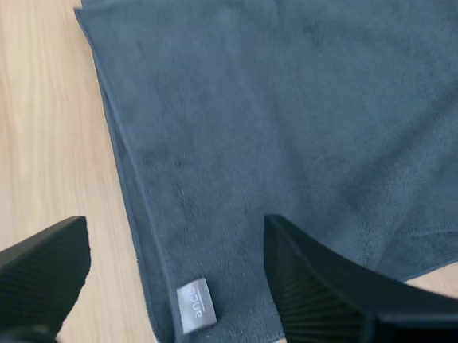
(1) In the real world, how wide is the small grey label?
Solution: 3 cm.
